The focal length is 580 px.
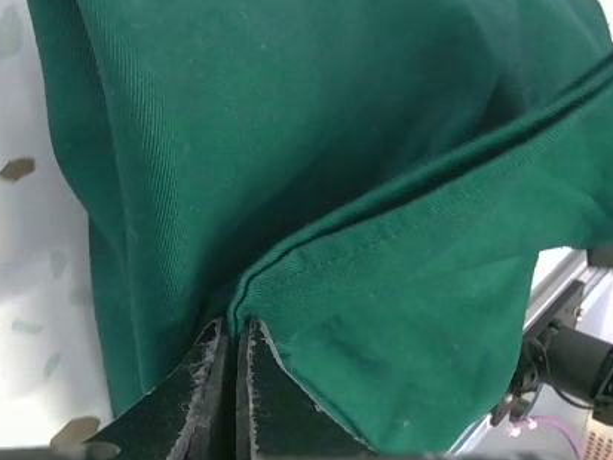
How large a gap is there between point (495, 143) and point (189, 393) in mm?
108

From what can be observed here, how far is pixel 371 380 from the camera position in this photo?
0.240 m

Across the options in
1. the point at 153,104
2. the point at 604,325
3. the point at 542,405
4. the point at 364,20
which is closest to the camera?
the point at 153,104

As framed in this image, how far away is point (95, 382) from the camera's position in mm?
202

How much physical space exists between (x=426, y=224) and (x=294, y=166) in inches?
1.68

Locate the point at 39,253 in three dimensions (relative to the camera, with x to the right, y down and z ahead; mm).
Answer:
(-81, 7, 171)

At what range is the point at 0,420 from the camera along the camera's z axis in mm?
178

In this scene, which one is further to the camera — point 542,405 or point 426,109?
point 542,405

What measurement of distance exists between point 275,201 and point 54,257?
0.073 meters

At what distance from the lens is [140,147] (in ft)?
0.397

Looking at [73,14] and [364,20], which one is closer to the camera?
[73,14]

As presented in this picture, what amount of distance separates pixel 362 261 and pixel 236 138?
0.053 m

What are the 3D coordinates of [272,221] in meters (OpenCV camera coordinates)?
(-0.010, -0.002, 0.161)

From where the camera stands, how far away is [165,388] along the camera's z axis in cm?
9.6

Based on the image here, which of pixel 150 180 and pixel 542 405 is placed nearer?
pixel 150 180

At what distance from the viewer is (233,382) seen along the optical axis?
0.105m

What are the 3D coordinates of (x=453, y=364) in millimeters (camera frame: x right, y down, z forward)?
(67, 61, 268)

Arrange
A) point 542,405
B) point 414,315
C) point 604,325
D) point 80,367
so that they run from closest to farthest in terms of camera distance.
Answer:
point 80,367, point 414,315, point 542,405, point 604,325

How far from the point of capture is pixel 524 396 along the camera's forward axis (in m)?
0.627

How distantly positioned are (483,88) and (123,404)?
0.168 meters

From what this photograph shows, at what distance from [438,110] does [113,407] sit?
0.157 m

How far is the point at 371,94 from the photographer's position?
180 millimetres

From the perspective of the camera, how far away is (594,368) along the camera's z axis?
55.7 centimetres
